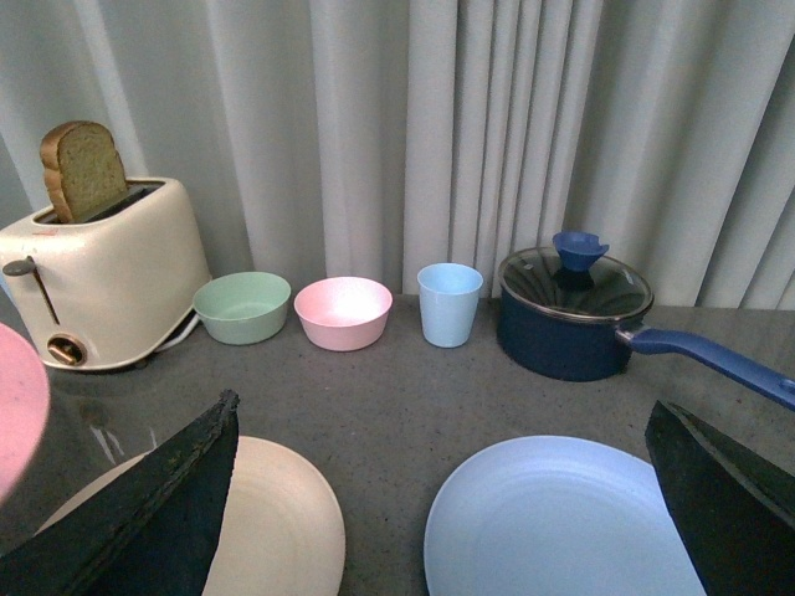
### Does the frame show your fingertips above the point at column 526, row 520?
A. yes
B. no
A

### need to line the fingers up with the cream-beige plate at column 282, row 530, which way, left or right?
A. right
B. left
B

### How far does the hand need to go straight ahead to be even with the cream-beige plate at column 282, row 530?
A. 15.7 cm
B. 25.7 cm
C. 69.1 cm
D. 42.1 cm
A

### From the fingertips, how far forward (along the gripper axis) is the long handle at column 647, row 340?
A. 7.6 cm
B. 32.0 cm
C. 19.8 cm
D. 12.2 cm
B

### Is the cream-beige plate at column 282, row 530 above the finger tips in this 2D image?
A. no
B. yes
A

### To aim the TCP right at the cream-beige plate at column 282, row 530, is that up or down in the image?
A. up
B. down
B

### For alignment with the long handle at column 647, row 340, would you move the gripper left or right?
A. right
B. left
A

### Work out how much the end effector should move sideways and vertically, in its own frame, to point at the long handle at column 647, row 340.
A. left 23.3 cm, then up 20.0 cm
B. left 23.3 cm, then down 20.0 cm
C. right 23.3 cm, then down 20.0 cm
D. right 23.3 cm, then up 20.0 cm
C

